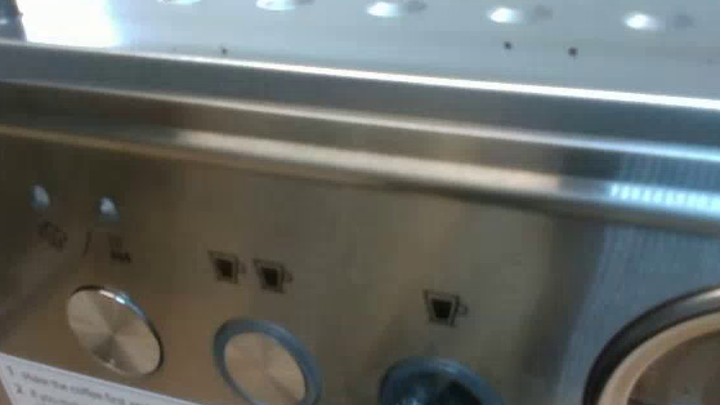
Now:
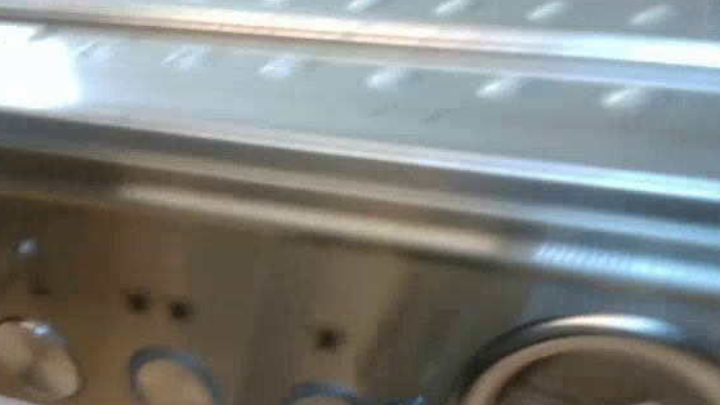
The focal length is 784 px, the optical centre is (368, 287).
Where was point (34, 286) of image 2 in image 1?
[115, 251]
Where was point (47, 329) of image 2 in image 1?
[126, 298]
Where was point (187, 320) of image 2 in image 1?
[279, 290]
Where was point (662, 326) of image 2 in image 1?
out of view
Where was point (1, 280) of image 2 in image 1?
[80, 244]
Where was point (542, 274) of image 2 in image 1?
[717, 230]
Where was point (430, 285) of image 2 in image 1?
[572, 246]
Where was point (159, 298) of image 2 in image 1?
[248, 264]
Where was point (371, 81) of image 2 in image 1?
[497, 17]
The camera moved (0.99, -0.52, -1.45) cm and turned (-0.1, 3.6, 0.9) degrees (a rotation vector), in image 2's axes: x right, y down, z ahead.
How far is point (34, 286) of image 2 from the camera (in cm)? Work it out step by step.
Match in image 1: (115, 251)
Lens distortion: small
With the camera's turn undone = (115, 251) rotated by (0.1, -3.6, -0.9) degrees = (59, 253)
Shift in y = 253 - 286 = -33 px
Pixels from centre = 253 - 287 = -34 px
Depth = (focal length · move down - pixels from centre · move ahead) / shift = (784 · (-0.52) - (-34) · (-1.45)) / (-33) = (-407.68 - 49.3) / (-33) = -456.98 / (-33) = 13.8 cm
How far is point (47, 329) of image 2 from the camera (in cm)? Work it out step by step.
Match in image 1: (126, 298)
Lens distortion: small
With the camera's turn undone = (126, 298) rotated by (0.1, -3.6, -0.9) degrees = (71, 301)
Shift in y = 301 - 329 = -28 px
Pixels from centre = 301 - 287 = 14 px
Depth = (focal length · move down - pixels from centre · move ahead) / shift = (784 · (-0.52) - 14 · (-1.45)) / (-28) = (-407.68 - (-20.3)) / (-28) = -387.38 / (-28) = 13.8 cm
